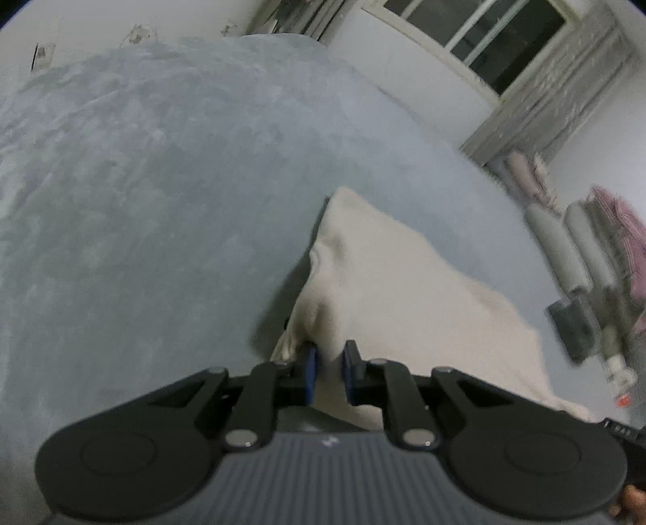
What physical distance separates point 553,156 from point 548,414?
3.033 meters

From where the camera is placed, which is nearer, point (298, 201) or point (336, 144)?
point (298, 201)

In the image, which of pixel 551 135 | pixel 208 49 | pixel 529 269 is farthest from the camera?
pixel 551 135

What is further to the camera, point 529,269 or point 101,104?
point 529,269

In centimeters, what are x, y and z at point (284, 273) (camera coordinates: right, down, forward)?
(-3.2, -0.3, 20.5)

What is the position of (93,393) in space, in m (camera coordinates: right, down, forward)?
(-0.105, 0.051, 0.094)

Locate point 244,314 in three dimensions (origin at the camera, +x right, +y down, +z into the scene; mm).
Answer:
(-50, 21, 169)

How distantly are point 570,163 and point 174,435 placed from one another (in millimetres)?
2966

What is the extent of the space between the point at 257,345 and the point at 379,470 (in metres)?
0.121

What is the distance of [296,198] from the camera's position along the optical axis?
0.266 m

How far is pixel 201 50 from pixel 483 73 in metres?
2.579

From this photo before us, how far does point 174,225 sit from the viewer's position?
174 mm

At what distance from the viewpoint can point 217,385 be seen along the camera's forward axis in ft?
0.278

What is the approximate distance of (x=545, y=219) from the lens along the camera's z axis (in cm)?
112.2

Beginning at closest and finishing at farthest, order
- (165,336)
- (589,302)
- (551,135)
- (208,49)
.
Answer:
(165,336) < (208,49) < (589,302) < (551,135)

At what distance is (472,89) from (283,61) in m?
2.109

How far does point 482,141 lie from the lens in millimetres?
2056

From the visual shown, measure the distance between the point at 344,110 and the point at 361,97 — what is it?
0.275 metres

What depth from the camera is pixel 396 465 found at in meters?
0.053

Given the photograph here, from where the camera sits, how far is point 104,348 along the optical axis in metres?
0.109

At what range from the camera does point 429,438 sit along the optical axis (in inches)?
2.35

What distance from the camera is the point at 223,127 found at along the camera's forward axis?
0.885ft
